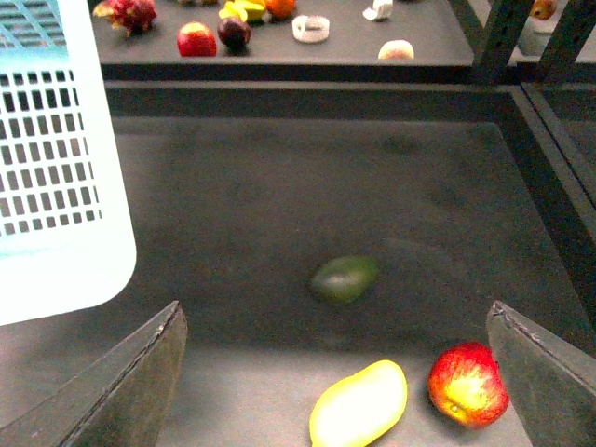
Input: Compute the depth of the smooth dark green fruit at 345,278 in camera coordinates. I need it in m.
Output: 0.456 m
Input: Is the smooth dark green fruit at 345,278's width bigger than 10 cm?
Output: no
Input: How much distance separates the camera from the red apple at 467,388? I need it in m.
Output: 0.346 m
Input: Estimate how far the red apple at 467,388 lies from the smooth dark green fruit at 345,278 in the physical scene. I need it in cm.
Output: 17.4 cm
